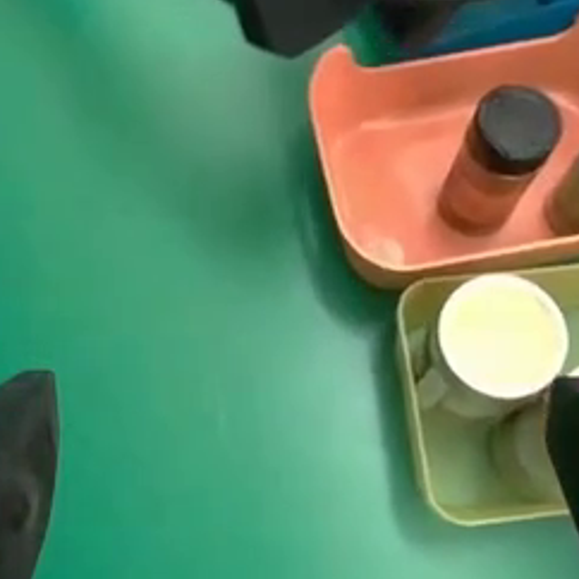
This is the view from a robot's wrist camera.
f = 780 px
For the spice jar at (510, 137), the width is 41 millimetres.
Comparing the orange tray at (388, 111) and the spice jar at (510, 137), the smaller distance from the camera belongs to the spice jar.
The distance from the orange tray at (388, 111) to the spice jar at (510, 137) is 125 millimetres.
